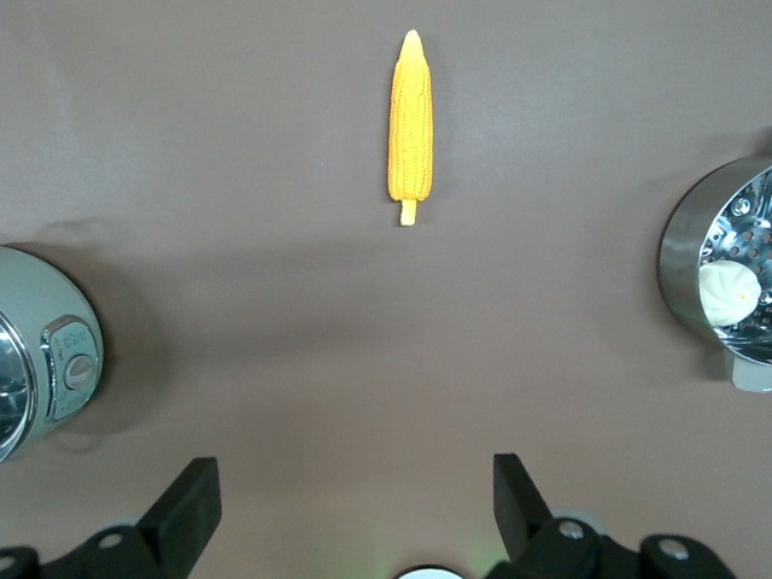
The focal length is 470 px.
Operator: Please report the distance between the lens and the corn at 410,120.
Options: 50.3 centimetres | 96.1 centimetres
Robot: 50.3 centimetres
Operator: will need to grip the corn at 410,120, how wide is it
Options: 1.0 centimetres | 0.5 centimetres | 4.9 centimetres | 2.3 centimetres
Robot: 4.9 centimetres
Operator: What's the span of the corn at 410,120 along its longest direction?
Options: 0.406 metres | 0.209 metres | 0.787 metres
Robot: 0.209 metres
